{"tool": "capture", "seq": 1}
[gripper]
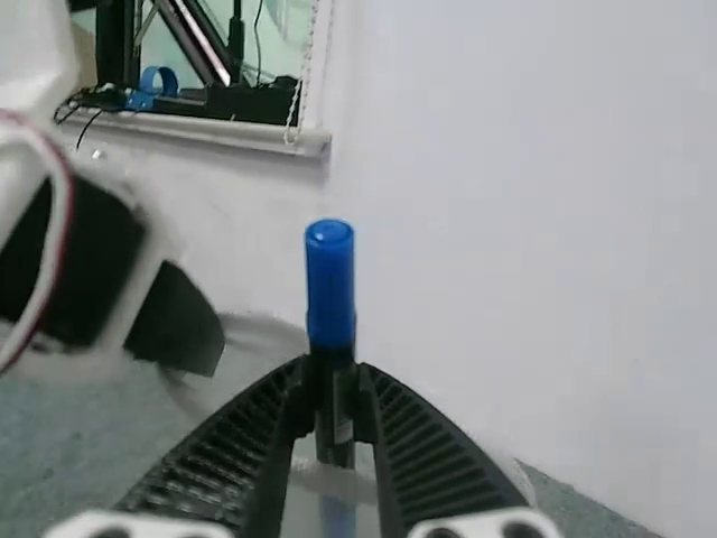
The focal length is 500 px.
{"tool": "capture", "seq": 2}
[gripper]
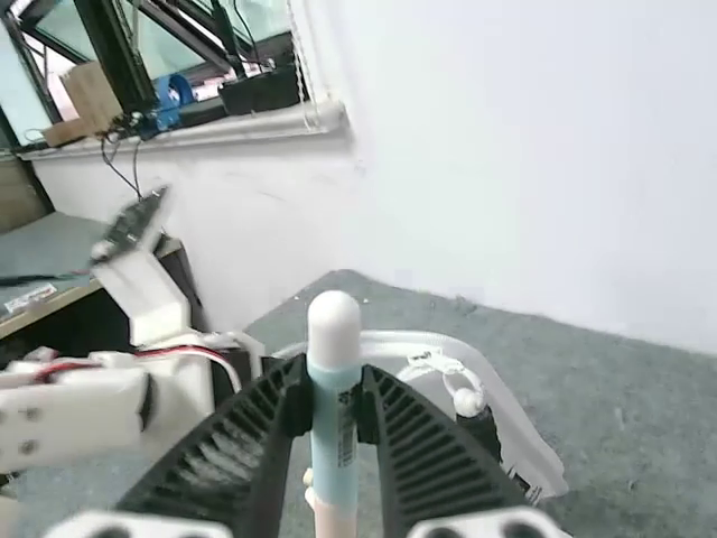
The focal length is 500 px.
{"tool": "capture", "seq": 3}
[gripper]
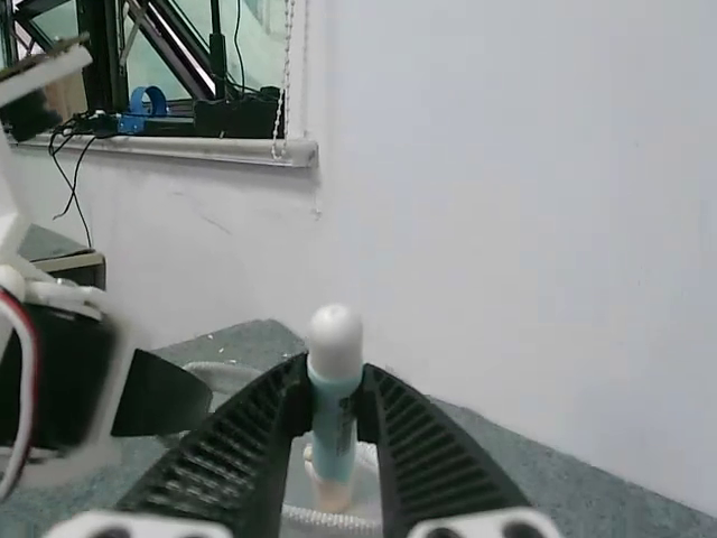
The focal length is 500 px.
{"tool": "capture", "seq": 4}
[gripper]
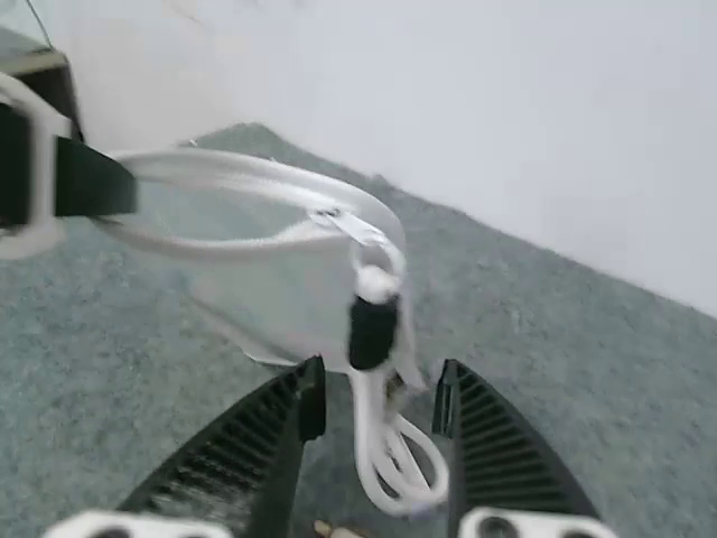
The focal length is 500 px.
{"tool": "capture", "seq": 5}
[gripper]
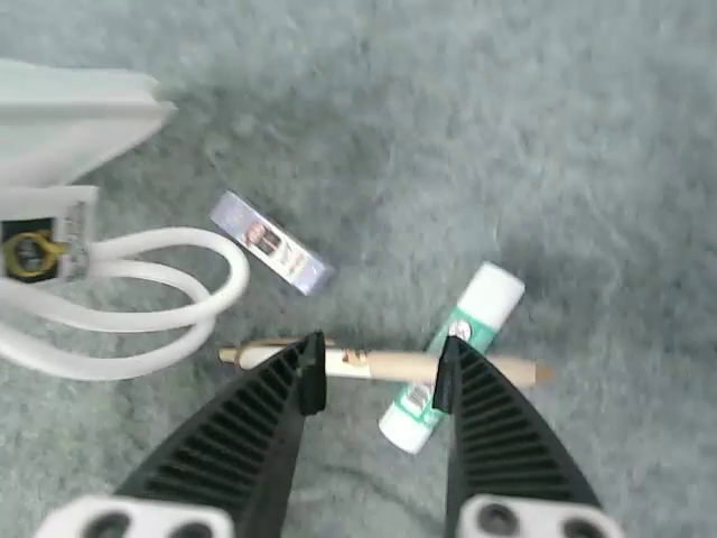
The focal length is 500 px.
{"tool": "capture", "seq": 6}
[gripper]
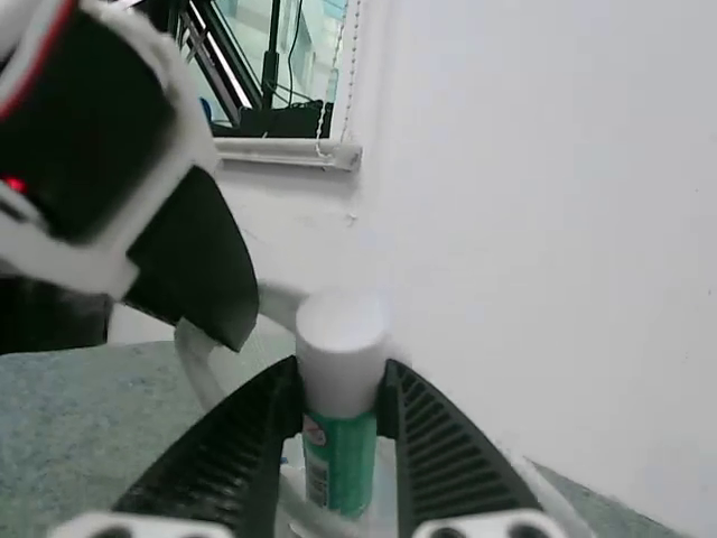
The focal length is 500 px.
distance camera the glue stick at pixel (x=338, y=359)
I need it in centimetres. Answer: Approximately 11.1 centimetres
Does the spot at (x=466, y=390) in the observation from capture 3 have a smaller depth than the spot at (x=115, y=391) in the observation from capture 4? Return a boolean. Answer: False
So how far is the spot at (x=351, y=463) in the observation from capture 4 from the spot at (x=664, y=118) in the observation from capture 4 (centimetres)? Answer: Approximately 35.8 centimetres
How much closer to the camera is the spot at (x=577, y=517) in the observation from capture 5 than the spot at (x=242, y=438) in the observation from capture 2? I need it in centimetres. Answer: 2.1 centimetres
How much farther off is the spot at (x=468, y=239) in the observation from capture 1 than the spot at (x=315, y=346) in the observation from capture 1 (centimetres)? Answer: Approximately 35.9 centimetres
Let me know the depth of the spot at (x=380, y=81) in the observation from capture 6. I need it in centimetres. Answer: Approximately 56.0 centimetres
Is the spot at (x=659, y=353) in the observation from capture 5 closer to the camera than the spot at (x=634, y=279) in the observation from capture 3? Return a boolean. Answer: True
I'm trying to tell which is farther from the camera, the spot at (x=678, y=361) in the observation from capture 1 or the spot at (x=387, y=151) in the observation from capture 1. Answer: The spot at (x=387, y=151) in the observation from capture 1
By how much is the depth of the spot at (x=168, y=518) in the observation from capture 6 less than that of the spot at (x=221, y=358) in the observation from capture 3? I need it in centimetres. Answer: 57.2 centimetres
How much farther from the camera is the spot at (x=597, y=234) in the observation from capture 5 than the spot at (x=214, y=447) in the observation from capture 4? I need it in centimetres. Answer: 11.7 centimetres
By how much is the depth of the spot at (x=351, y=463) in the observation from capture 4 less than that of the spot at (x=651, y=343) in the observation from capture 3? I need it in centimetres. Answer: 11.0 centimetres
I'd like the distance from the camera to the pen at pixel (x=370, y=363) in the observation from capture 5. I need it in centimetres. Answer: Approximately 20.2 centimetres
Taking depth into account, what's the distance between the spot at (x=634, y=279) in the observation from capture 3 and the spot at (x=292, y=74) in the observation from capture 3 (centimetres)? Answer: Approximately 43.4 centimetres
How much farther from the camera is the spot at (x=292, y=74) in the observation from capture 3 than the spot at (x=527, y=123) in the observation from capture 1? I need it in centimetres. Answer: 17.6 centimetres
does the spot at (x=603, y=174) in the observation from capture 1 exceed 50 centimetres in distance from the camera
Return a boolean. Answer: False
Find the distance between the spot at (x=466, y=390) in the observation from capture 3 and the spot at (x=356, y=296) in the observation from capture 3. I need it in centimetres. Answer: Approximately 17.2 centimetres
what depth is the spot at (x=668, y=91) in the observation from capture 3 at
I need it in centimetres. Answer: Approximately 36.1 centimetres
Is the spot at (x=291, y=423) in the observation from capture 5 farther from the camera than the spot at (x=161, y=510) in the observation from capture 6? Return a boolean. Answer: True
